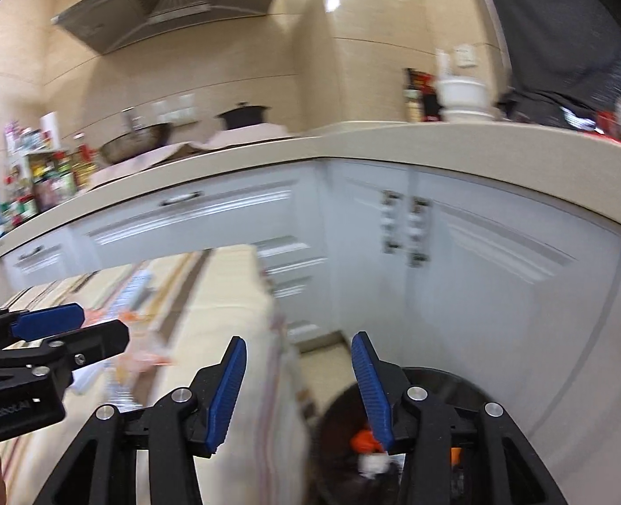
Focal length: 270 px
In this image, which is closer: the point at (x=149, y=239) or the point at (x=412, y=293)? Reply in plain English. That would be the point at (x=412, y=293).
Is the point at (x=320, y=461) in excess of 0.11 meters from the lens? yes
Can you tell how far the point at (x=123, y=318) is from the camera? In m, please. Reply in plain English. I'd estimate 0.262 meters.
